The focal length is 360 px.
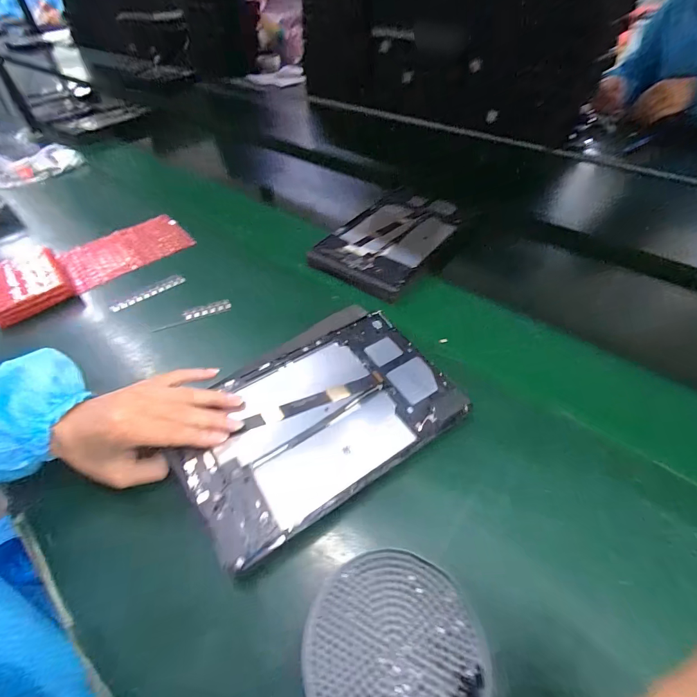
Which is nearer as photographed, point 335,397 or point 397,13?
point 335,397

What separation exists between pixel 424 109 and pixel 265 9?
1.145 m

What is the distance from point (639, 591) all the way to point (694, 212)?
2.726 feet

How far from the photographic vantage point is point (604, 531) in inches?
11.12

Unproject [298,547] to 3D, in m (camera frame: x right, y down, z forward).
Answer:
(-0.040, 0.159, 0.290)

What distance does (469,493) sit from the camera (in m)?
0.307

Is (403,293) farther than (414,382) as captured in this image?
Yes

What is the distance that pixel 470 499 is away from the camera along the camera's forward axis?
30.4 centimetres

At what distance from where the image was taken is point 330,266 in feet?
1.646

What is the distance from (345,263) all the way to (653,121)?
2.752 feet

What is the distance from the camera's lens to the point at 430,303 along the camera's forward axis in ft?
1.484

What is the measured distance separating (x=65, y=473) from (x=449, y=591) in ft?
1.130

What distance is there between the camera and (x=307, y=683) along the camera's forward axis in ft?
0.761

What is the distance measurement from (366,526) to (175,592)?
0.155m

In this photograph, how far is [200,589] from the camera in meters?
0.279

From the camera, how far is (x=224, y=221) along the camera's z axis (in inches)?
26.15

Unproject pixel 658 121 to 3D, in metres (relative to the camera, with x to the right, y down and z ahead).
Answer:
(0.684, -0.501, 0.798)

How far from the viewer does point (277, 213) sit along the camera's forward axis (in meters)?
0.653

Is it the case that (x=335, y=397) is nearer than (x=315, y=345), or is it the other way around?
(x=335, y=397)

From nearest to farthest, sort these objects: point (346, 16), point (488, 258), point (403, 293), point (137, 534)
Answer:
point (137, 534), point (403, 293), point (488, 258), point (346, 16)

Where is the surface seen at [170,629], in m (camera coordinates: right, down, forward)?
(-0.130, 0.204, 0.263)

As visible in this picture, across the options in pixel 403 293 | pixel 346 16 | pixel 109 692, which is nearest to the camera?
pixel 109 692

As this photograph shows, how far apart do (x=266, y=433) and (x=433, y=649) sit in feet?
0.641
